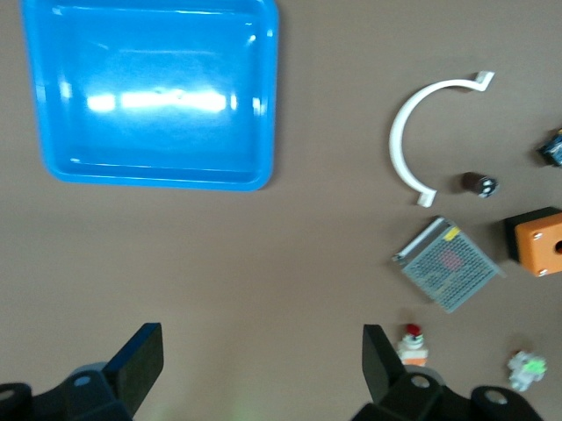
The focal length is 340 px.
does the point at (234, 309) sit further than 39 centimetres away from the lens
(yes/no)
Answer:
yes
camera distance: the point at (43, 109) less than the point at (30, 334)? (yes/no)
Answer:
yes
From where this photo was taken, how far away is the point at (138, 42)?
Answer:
Its depth is about 46.9 centimetres.
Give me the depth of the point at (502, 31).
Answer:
45.5 centimetres, roughly.
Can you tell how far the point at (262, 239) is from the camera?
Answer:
Around 53.8 centimetres.
